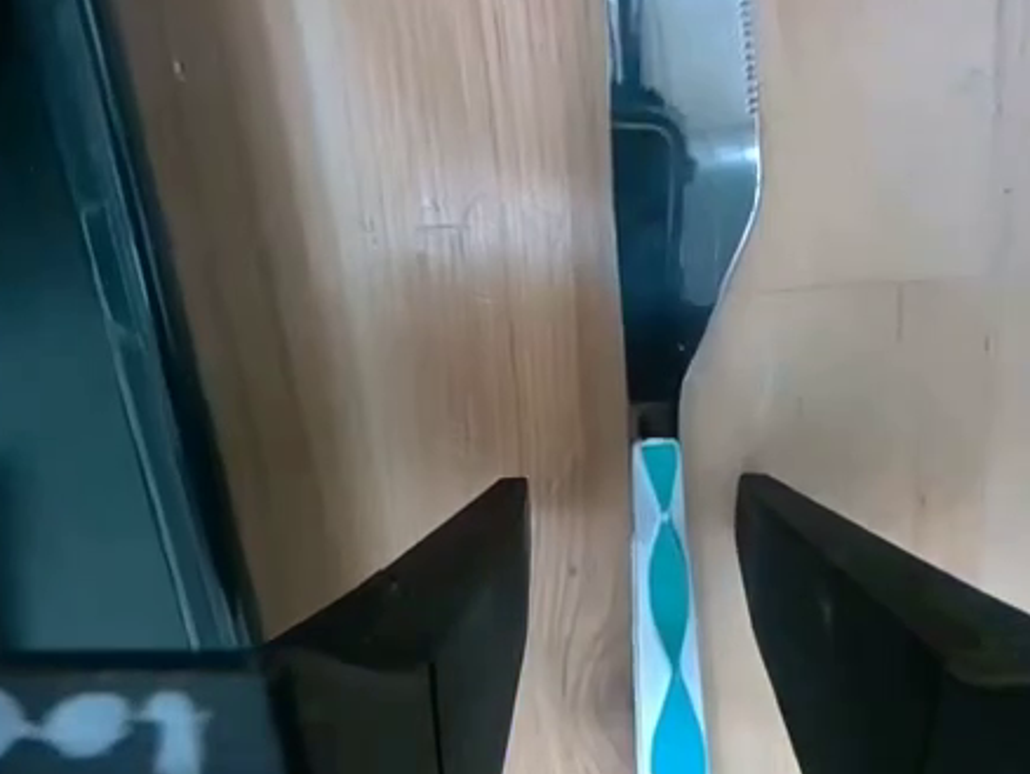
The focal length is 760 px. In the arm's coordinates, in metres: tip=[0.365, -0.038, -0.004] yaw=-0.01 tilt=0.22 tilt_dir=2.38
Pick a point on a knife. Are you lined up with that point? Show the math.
Knife: at (666, 634)
Going straight down, the gripper lands at: (648, 489)
Offset right in the picture: about 0.003 m
Offset up in the picture: about -0.024 m
Picture right, in the arm's axes = (cos(yaw), sin(yaw)) = (cos(-0.01), sin(-0.01)) = (1.000, -0.010)
Picture up, in the arm's axes = (-sin(yaw), cos(yaw)) = (0.010, 1.000)
Move = offset right * picture right + offset up * picture up = 0.003 * (1.000, -0.010) + (-0.024) * (0.010, 1.000) = (0.003, -0.024) m
Target = tip + move = (0.365, -0.038) + (0.003, -0.024) = (0.368, -0.062) m
Length of the move = sqrt(0.003^2 + (-0.024)^2) = 0.024 m
Lined up (within 0.02 m)? 0.024 >= 0.02, so no
